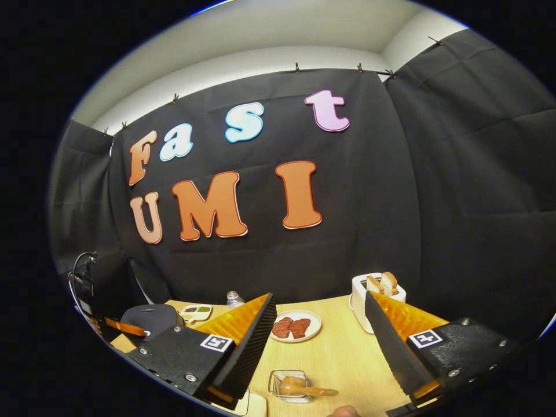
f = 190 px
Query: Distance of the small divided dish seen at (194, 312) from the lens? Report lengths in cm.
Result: 68
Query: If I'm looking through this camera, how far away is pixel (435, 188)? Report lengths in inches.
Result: 22
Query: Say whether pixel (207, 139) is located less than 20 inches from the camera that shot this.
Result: no
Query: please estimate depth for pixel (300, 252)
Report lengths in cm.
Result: 74
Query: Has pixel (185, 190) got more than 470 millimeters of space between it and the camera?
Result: yes
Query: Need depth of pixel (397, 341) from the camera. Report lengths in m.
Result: 0.06
